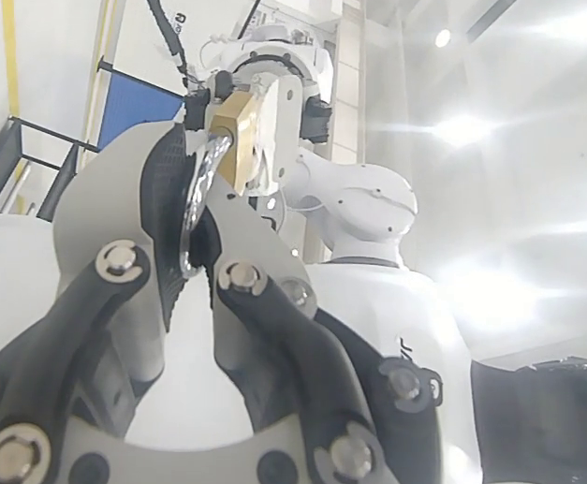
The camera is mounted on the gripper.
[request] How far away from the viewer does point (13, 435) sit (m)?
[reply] 0.06 m
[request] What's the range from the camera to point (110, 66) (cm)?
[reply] 367 cm
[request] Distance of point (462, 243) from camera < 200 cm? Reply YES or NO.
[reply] NO
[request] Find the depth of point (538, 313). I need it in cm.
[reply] 443 cm
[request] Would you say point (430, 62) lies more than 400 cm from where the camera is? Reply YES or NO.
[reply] YES
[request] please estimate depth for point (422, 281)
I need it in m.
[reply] 0.56 m
